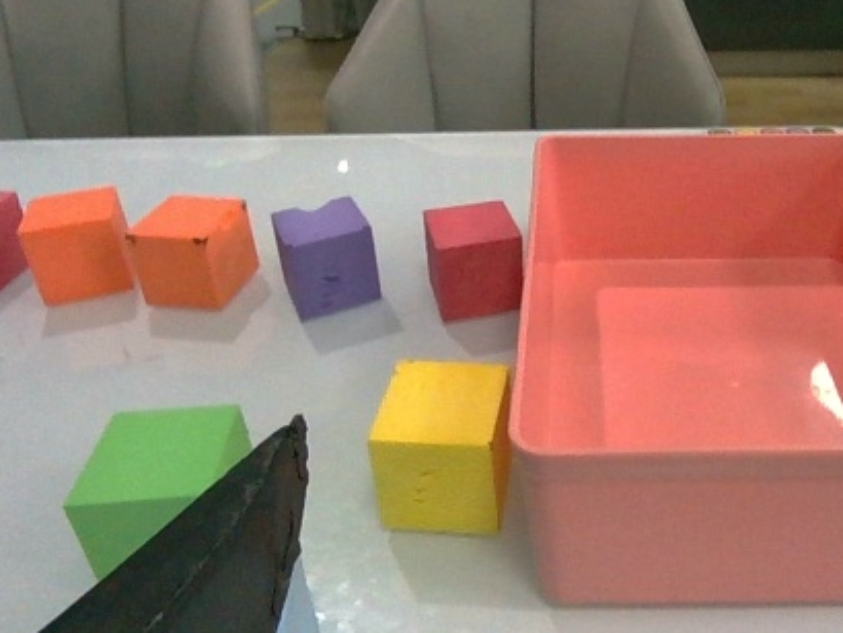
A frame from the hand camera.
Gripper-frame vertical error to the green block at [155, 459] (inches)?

7.9 down

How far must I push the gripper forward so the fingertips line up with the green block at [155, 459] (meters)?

0.202

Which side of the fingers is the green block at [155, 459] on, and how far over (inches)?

7.5 left

